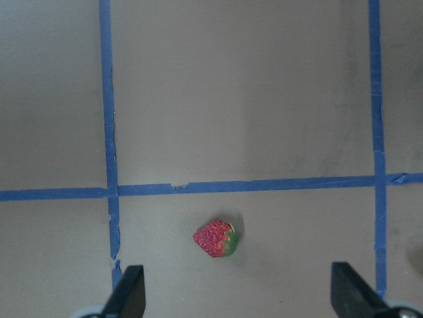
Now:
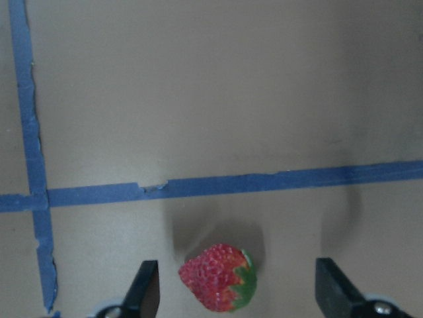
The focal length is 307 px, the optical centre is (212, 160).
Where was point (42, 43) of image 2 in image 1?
[120, 101]
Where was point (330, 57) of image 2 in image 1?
[284, 116]
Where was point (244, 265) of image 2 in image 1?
[231, 231]
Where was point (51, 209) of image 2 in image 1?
[119, 197]
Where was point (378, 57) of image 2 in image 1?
[312, 117]
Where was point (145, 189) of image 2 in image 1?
[175, 188]
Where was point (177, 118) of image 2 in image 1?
[196, 147]
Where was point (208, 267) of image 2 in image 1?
[210, 231]
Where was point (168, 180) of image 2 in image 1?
[189, 183]
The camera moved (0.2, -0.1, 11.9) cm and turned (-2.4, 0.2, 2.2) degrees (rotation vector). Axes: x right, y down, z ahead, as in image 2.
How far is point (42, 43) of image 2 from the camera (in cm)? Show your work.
Match in image 1: (120, 101)
Lens distortion: small
Without the rotation = (120, 101) rotated by (2.4, -0.2, -2.2) degrees = (116, 91)
Parallax in x = 116 - 42 = 74 px
Pixels from centre = 116 - 212 = -96 px
Depth = (focal length * move right - pixels from centre * move ahead) / parallax = (307 * 0.2 - (-96) * 11.9) / 74 = (61.4 - (-1142.4)) / 74 = 1203.8 / 74 = 16.3 cm
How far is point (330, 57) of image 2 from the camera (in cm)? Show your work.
Match in image 1: (284, 116)
Lens distortion: small
Without the rotation = (284, 116) rotated by (2.4, -0.2, -2.2) degrees = (281, 100)
Parallax in x = 281 - 330 = -49 px
Pixels from centre = 281 - 212 = 69 px
Depth = (focal length * move right - pixels from centre * move ahead) / parallax = (307 * 0.2 - 69 * 11.9) / (-49) = (61.4 - 821.1) / (-49) = -759.7 / (-49) = 15.5 cm
